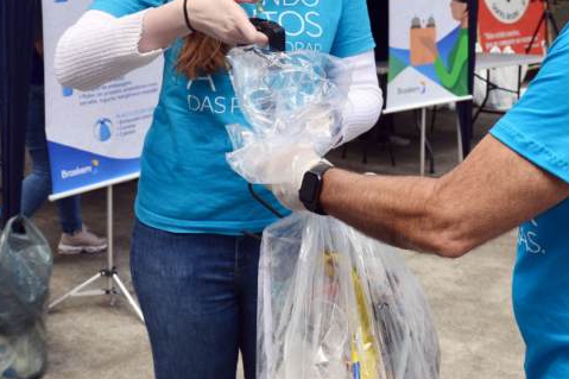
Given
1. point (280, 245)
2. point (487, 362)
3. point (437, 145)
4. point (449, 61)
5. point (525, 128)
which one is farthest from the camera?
point (437, 145)

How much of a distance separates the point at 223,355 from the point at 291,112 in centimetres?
57

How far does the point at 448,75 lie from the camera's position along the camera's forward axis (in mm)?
6392

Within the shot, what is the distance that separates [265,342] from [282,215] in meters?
0.29

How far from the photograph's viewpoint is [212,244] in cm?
170

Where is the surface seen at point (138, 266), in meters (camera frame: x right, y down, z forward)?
(-0.29, 0.15, 1.78)

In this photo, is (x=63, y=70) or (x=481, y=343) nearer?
(x=63, y=70)

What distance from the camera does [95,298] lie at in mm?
4369

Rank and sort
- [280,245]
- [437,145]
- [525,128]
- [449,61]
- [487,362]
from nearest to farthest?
1. [525,128]
2. [280,245]
3. [487,362]
4. [449,61]
5. [437,145]

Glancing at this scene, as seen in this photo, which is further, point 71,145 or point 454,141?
point 454,141

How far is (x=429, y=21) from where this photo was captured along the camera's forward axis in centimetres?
613

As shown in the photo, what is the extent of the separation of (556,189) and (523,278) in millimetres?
229

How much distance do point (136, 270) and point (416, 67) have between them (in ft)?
15.0

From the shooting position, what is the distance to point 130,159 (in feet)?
13.6

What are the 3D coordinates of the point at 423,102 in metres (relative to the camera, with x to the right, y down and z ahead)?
(0.92, -0.58, 6.09)

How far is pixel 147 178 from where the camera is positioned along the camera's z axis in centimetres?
176

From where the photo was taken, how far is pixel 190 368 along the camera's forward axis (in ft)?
5.73

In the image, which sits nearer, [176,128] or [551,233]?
[551,233]

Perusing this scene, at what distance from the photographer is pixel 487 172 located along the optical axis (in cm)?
108

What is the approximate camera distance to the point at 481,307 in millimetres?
4401

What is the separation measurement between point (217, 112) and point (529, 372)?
0.71 meters

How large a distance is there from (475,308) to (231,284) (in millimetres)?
2847

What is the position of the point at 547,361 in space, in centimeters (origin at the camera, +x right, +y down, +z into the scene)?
(34, 23, 124)
